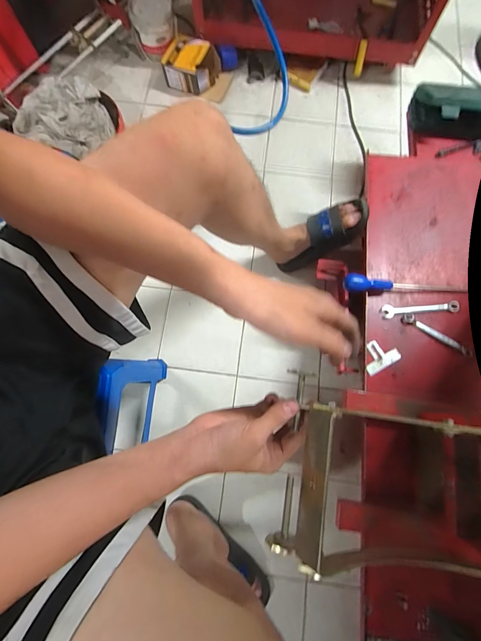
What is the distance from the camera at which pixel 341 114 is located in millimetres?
915

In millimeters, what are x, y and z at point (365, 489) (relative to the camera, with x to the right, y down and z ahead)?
(203, 275, 490)

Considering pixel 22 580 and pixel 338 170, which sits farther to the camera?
pixel 338 170

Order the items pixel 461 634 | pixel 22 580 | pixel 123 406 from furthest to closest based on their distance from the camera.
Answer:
pixel 123 406 → pixel 461 634 → pixel 22 580

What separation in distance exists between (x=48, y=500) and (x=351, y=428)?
603mm

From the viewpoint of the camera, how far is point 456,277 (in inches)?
23.16

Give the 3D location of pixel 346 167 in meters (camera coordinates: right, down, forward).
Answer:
(0.300, -0.435, 0.857)

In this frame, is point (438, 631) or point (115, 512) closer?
point (115, 512)

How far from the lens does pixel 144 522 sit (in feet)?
1.112

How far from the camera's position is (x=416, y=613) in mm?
457

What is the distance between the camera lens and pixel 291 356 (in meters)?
0.738

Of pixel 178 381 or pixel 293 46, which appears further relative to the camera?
pixel 293 46

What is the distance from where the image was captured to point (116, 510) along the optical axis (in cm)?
27.6

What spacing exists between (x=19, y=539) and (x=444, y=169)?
0.903 meters

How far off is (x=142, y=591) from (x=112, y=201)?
33.9 centimetres

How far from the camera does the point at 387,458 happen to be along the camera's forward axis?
51.8 centimetres

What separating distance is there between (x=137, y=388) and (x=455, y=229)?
77.9cm

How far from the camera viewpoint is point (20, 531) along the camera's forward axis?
26.0cm

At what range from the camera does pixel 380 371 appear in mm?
560

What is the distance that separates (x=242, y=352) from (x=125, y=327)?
37.7 centimetres

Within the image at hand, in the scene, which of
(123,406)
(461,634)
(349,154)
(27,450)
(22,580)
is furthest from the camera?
(349,154)

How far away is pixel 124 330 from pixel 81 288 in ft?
0.342

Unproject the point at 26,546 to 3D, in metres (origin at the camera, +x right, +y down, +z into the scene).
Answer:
(-0.180, 0.191, 0.255)
